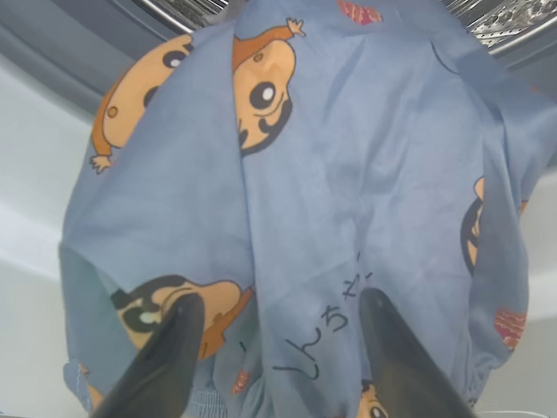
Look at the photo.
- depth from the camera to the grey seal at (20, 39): 12.2 cm
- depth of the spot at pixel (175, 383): 7.6 cm
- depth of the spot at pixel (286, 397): 11.7 cm
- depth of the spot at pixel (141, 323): 9.2 cm
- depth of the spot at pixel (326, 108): 11.4 cm
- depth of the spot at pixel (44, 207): 16.4 cm
